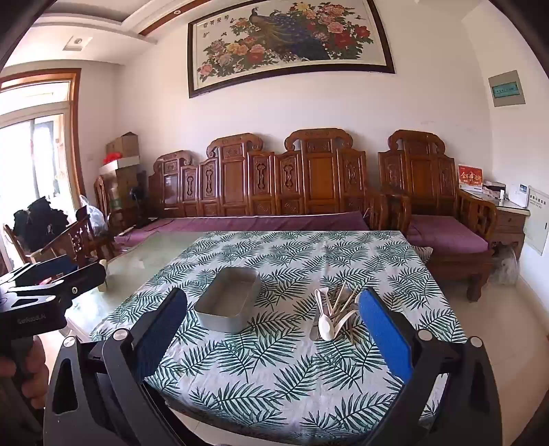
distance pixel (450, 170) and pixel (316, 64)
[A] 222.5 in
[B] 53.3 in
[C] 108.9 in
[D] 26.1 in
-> [B]
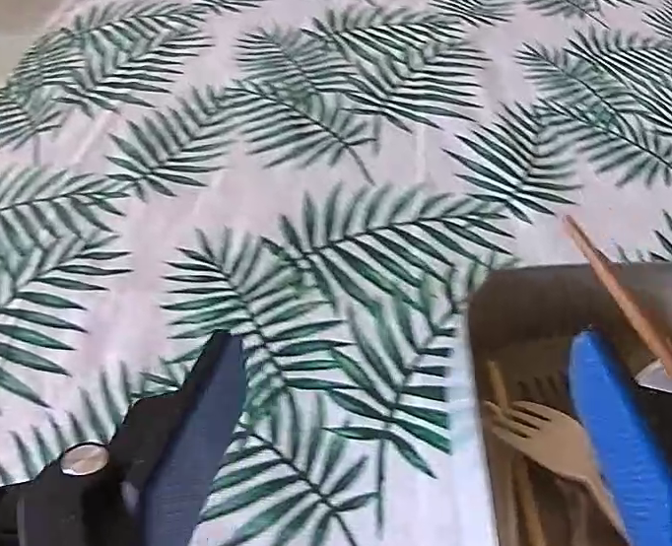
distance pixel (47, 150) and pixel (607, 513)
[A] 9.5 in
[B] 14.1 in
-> [B]
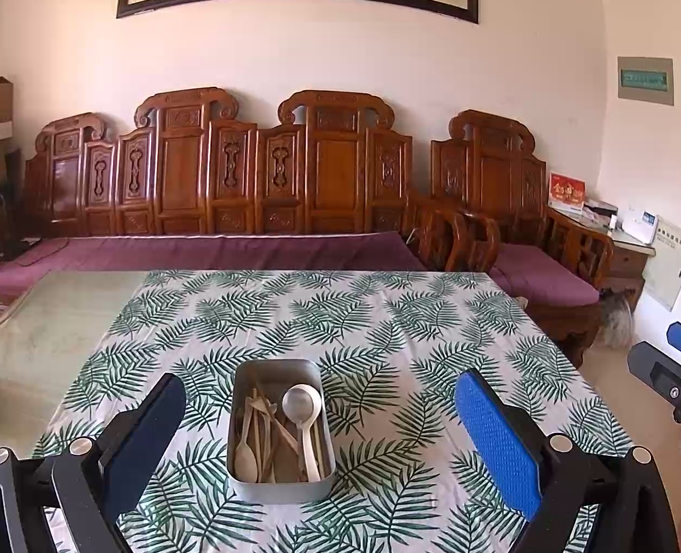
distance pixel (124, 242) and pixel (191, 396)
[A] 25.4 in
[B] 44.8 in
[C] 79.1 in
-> [B]
